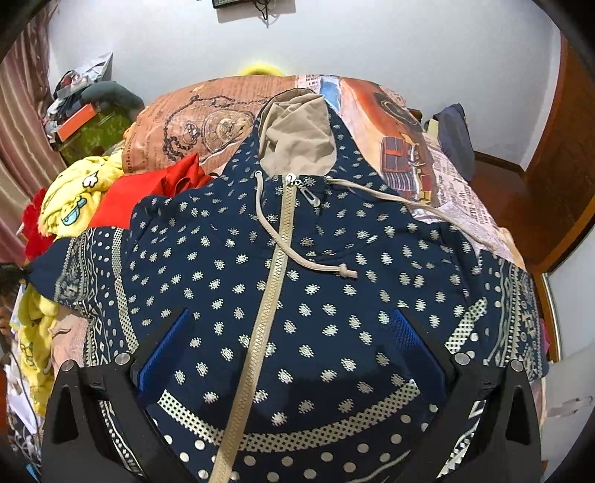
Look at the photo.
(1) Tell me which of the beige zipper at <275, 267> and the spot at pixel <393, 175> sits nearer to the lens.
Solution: Pretty sure it's the beige zipper at <275, 267>.
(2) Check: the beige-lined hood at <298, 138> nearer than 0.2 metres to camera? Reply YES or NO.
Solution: NO
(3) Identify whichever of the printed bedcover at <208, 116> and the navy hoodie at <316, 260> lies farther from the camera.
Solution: The more distant is the printed bedcover.
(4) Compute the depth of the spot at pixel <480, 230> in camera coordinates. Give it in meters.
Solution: Roughly 0.239 metres from the viewpoint.
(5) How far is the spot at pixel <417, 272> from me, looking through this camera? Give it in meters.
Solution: Close to 0.197 metres.
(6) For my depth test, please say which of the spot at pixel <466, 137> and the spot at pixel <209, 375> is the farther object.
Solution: The spot at pixel <466, 137>, it's more distant.
